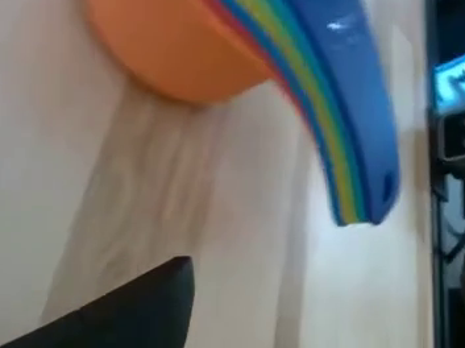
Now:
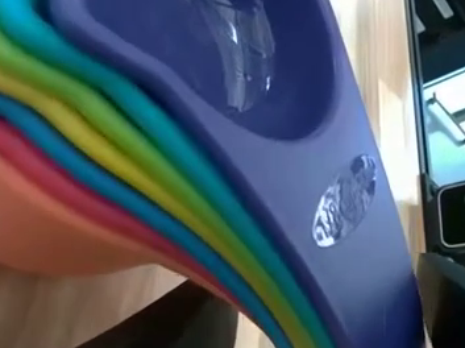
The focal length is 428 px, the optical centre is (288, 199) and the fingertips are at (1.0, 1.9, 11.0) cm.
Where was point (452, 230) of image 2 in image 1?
[451, 146]
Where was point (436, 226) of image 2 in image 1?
[438, 145]
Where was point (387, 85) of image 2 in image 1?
[401, 30]
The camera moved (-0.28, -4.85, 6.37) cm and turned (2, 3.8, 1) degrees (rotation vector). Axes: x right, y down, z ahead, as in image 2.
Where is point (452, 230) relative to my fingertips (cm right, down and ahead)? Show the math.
Same point in image 1: (451, 146)
Lens distortion: small
Without the rotation = (451, 146) rotated by (-2, -3.8, -1) degrees = (418, 160)
Parallax in y = 160 - 230 = -70 px
Pixels from centre = 160 - 199 = -39 px
Depth = (focal length × move down - pixels from centre × move ahead) / parallax = (428 × (-4.85) - (-39) × 6.37) / (-70) = (-2075.8 - (-248.43)) / (-70) = -1827.37 / (-70) = 26.1 cm
Right of the camera = (x - centre x) × depth / focal length = (452 - 288) × 26.1 / 428 = 10.0 cm
Down from the camera = (y - centre y) × depth / focal length = (230 - 199) × 26.1 / 428 = 1.9 cm
From the fingertips = (right, down, depth) - fingertips = (10.0, 1.9, 26.1) - (1.0, 1.9, 11.0) = (9.0, 0.0, 15.1) cm
Between the fingers? no
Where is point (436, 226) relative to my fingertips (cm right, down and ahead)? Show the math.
Same point in image 1: (438, 145)
Lens distortion: small
Without the rotation = (438, 145) rotated by (-2, -3.8, -1) degrees = (405, 159)
Parallax in y = 159 - 226 = -67 px
Pixels from centre = 159 - 199 = -40 px
Depth = (focal length × move down - pixels from centre × move ahead) / parallax = (428 × (-4.85) - (-40) × 6.37) / (-67) = (-2075.8 - (-254.8)) / (-67) = -1821 / (-67) = 27.2 cm
Right of the camera = (x - centre x) × depth / focal length = (436 - 288) × 27.2 / 428 = 9.4 cm
Down from the camera = (y - centre y) × depth / focal length = (226 - 199) × 27.2 / 428 = 1.7 cm
From the fingertips = (right, down, depth) - fingertips = (9.4, 1.7, 27.2) - (1.0, 1.9, 11.0) = (8.4, -0.2, 16.2) cm
Between the fingers? no
